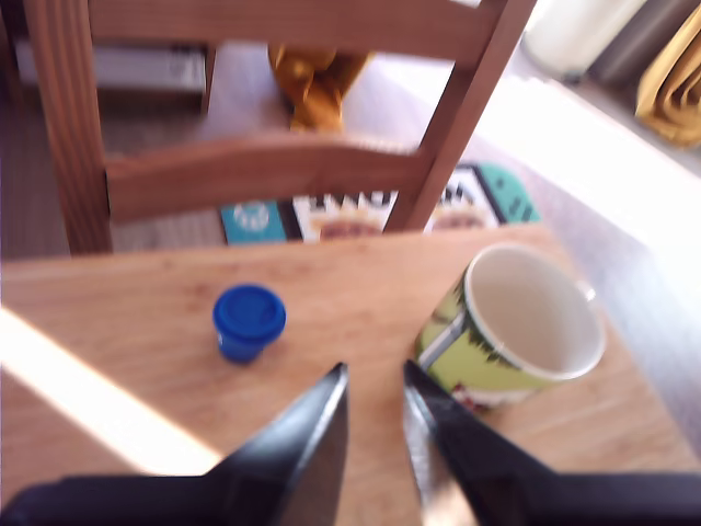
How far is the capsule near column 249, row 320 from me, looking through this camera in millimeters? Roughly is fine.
241mm
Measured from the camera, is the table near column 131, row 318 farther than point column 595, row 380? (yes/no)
no
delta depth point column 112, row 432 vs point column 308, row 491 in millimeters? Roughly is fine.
132mm
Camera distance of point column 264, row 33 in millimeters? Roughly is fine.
326mm
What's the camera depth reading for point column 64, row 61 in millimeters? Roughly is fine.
277mm
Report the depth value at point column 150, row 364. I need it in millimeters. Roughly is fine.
240mm
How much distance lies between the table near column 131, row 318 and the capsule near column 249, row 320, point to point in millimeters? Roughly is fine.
60mm
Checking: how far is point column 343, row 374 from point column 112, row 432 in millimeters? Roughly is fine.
152mm
